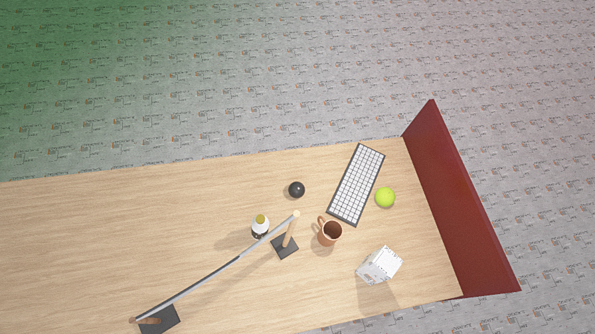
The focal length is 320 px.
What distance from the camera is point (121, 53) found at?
228.7cm

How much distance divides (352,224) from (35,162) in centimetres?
186.5

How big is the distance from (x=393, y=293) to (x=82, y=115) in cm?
208.1

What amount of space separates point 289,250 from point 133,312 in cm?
53.5

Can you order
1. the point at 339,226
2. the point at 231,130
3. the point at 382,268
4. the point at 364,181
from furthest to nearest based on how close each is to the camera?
the point at 231,130
the point at 364,181
the point at 339,226
the point at 382,268

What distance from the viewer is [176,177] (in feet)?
4.043

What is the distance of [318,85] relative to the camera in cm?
237.9

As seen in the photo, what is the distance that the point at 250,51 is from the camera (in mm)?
2445

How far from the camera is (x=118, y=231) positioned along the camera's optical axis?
1.119 meters

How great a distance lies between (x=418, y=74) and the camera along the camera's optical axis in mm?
2552

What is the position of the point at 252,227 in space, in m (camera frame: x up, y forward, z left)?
(-0.202, 1.064, 0.151)

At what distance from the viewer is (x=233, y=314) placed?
104.8 centimetres

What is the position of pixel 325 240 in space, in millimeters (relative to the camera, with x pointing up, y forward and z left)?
(-260, 1125, -97)

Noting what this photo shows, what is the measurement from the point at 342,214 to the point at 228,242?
1.430ft

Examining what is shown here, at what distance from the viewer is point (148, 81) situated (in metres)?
2.210

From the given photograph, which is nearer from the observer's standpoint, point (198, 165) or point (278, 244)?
point (278, 244)

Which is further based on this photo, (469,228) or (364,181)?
(364,181)

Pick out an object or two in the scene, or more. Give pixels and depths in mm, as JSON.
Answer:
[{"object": "mug", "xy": [330, 231], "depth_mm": 1207}, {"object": "box", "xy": [379, 266], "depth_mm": 975}, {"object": "keyboard", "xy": [356, 185], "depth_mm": 1295}, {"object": "ball", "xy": [296, 189], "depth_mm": 1200}]
